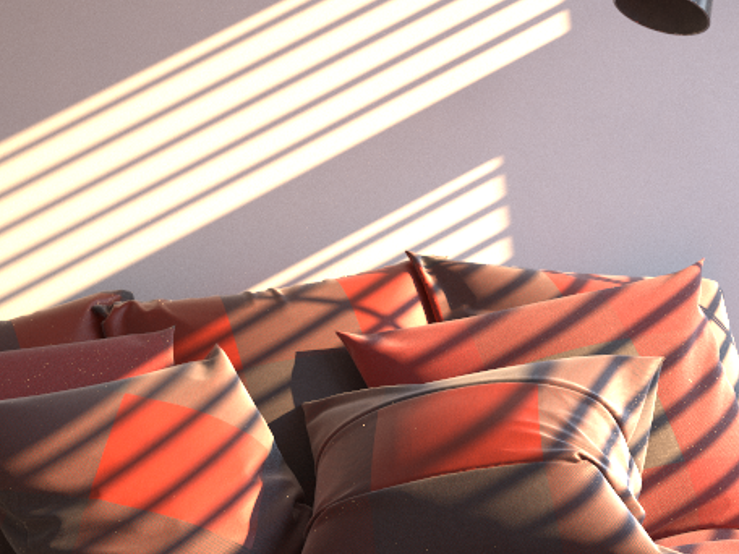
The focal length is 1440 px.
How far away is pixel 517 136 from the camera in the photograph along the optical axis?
3.31 meters

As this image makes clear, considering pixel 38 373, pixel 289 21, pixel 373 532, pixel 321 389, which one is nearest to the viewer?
pixel 373 532

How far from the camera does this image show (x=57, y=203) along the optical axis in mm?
3087

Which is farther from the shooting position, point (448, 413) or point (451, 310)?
point (451, 310)

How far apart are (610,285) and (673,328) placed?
37 centimetres

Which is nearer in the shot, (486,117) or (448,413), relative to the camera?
(448,413)

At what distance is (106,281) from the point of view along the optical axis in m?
3.11

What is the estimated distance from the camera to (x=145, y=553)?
221 cm

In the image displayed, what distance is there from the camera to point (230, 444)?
246 centimetres

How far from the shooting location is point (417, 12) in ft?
10.7

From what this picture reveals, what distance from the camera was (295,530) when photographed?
2.40 meters

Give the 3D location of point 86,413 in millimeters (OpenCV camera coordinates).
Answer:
(-476, 231, 2397)

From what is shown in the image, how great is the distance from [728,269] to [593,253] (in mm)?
336

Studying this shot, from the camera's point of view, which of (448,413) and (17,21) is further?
(17,21)

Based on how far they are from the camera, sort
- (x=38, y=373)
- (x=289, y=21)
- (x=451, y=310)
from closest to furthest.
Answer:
(x=38, y=373), (x=451, y=310), (x=289, y=21)

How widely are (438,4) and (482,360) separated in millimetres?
967

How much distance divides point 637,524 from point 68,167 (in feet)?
5.00

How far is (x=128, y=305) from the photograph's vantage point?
2.91 meters

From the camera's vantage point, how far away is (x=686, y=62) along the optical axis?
11.1 feet

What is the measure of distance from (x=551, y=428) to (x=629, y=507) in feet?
0.59

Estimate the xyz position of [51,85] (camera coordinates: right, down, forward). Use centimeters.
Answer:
(-69, -41, 308)

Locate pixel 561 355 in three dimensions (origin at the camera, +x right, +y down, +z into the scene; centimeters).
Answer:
(36, 15, 267)

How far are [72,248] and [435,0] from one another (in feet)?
3.23
